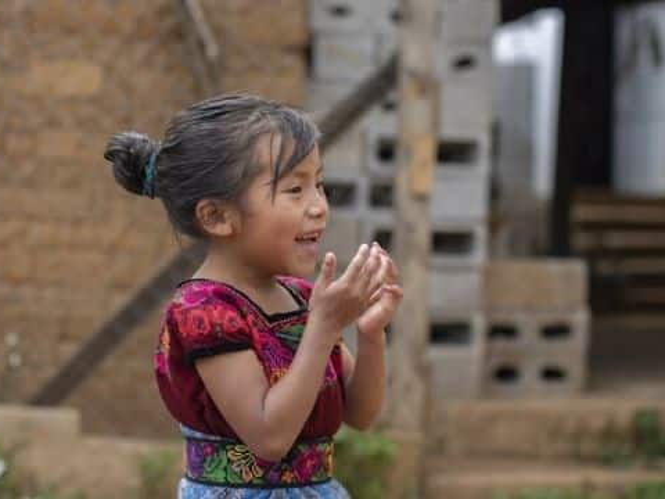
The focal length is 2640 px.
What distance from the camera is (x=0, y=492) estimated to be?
9006mm

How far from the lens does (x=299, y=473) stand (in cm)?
427

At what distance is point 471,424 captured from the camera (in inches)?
431

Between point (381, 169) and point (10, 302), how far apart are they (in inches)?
64.6

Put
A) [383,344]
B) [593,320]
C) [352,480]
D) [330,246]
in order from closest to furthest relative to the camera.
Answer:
[383,344], [352,480], [330,246], [593,320]

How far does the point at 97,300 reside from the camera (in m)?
10.3

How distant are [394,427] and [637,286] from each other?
9975 millimetres

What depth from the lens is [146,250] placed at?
33.8 ft

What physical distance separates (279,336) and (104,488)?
5077 millimetres

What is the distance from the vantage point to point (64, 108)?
10.2 metres

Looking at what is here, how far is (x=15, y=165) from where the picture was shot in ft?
33.6

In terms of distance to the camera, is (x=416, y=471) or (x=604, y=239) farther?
(x=604, y=239)

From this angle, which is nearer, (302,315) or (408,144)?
(302,315)

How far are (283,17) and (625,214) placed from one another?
11.3m

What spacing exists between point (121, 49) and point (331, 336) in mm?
6402

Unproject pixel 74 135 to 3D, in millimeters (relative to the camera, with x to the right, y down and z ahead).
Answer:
(-1000, -442, 10218)

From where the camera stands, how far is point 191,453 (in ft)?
14.2

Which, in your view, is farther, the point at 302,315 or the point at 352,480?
the point at 352,480

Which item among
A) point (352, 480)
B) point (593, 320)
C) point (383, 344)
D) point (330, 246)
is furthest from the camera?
point (593, 320)

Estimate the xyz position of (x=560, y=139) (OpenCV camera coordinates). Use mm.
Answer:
(1542, -745, 17905)

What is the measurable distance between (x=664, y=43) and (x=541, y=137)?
179 inches

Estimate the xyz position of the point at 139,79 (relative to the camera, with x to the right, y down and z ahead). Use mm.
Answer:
(-744, -653, 10166)

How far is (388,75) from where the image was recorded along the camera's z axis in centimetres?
935
